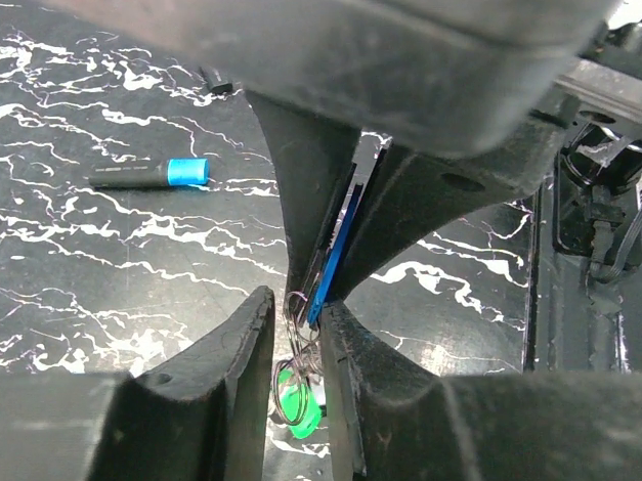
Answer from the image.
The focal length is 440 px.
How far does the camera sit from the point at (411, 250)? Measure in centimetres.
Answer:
38 centimetres.
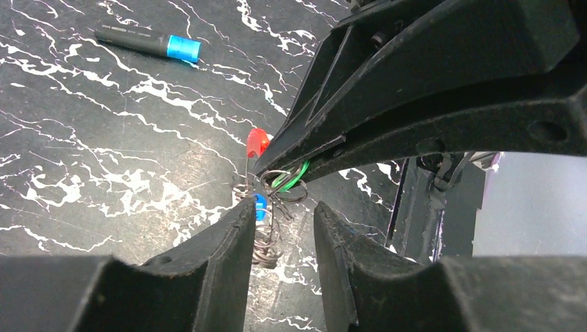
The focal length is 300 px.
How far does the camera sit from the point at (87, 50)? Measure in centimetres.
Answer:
31 centimetres.
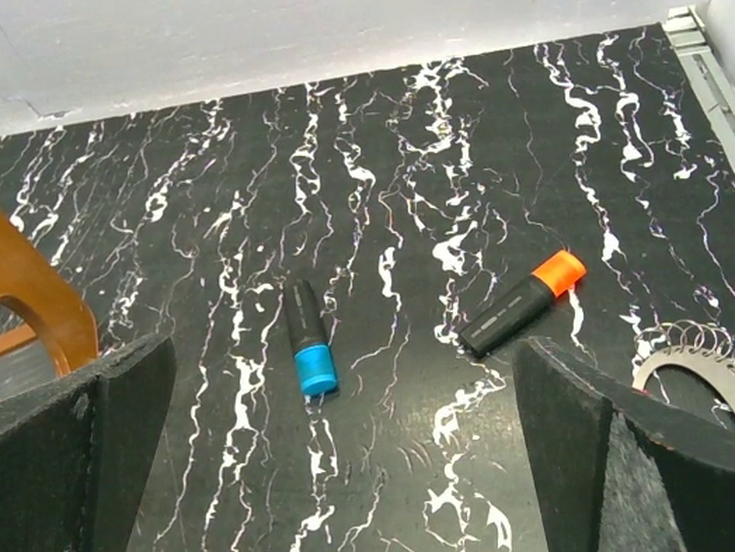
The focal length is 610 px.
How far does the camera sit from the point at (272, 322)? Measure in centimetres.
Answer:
50 centimetres.
